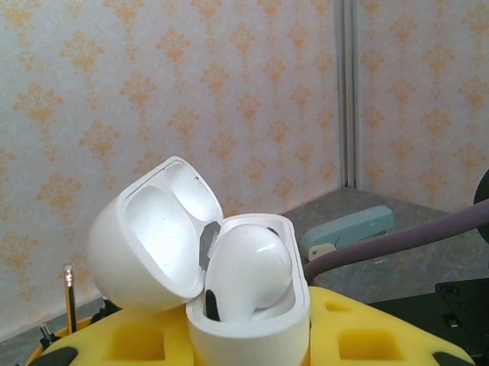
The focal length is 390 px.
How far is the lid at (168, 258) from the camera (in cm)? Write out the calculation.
Real size ≈ 2.1 cm
Edge pixels: (121, 192), (195, 296)
Size in the image = √((195 − 121)² + (296 − 192)²) = 128 px
Distance = focal length × real size ÷ size in the image = 390 × 2.1 ÷ 128 = 6.4 cm
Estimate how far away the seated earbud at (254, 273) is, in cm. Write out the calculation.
Real size ≈ 1.5 cm
Edge pixels: (206, 271), (291, 275)
Size in the image = √((291 − 206)² + (275 − 271)²) = 85 px
Distance = focal length × real size ÷ size in the image = 390 × 1.5 ÷ 85 = 6.9 cm
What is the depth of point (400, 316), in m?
0.156
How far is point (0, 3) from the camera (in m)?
0.467
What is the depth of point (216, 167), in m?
0.710
